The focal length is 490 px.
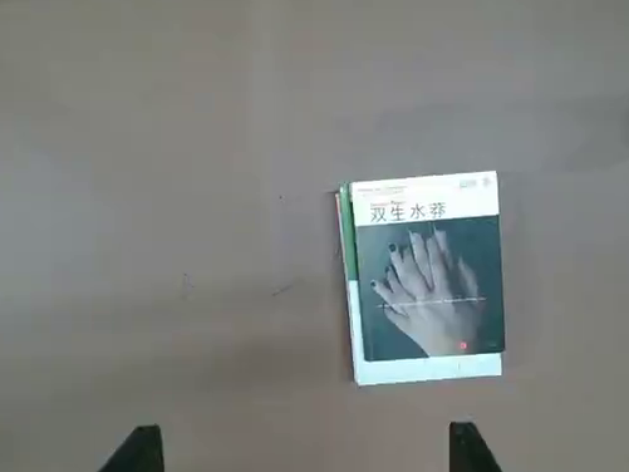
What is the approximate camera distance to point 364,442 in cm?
61.6

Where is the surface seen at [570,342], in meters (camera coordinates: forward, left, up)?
(0.600, -0.328, -0.136)

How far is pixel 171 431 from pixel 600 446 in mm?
558

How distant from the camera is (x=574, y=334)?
60.0 centimetres

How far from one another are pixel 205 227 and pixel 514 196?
39.1cm

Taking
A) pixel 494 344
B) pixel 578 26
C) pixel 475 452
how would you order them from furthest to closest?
pixel 578 26
pixel 494 344
pixel 475 452

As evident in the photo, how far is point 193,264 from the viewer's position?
623 millimetres

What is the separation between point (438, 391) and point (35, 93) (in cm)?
63.4

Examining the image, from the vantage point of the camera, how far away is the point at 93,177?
628 mm

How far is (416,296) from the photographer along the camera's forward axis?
21.98 inches

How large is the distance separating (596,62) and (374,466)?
583 millimetres

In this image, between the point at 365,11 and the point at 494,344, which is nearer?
the point at 494,344

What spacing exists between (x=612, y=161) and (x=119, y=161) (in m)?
0.62

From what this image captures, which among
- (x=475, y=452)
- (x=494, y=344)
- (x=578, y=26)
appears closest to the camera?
(x=475, y=452)

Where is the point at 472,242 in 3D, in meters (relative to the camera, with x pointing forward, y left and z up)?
(0.547, -0.180, -0.008)

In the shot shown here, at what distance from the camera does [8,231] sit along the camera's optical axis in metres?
0.64

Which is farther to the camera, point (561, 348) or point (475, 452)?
point (561, 348)

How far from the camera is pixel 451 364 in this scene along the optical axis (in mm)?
567

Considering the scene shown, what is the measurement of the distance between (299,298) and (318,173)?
159 mm

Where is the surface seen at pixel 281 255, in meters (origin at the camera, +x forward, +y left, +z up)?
(0.618, 0.041, -0.025)

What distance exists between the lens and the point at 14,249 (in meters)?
0.64

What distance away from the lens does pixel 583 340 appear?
59.9 centimetres
